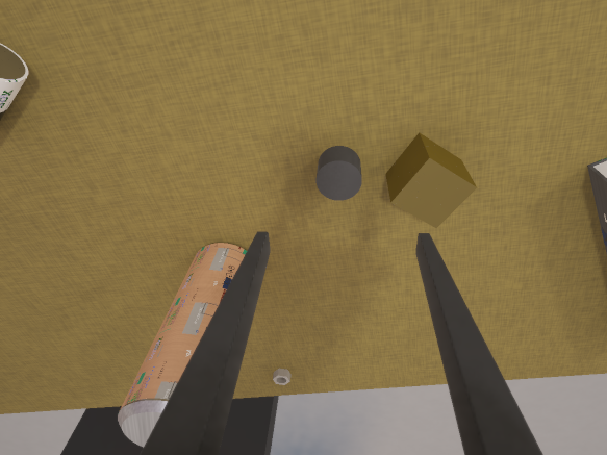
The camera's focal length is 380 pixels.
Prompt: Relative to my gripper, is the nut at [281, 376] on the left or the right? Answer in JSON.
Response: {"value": "left"}

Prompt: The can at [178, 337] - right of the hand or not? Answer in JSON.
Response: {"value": false}

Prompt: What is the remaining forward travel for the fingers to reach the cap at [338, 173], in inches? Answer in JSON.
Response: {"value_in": 4.1}

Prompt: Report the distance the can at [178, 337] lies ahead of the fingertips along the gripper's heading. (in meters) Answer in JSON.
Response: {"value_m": 0.037}

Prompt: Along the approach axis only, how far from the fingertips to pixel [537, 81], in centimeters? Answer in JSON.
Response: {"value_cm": 12.5}

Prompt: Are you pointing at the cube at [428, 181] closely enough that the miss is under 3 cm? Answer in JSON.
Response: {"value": false}

